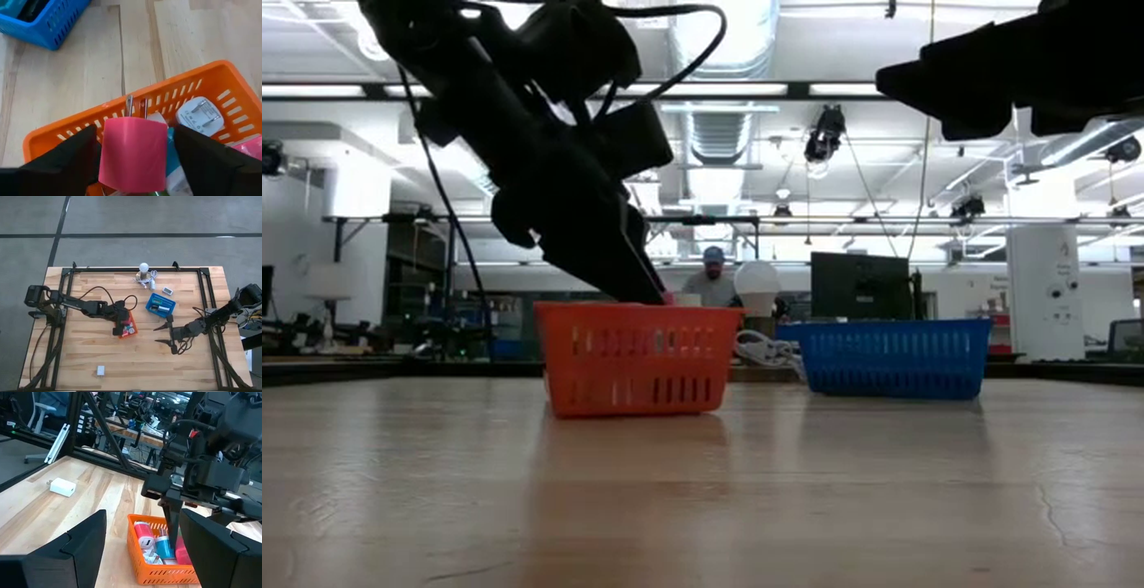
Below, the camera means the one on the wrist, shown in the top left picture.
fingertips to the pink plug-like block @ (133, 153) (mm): 21
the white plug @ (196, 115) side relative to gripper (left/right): right
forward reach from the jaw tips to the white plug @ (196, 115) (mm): 20
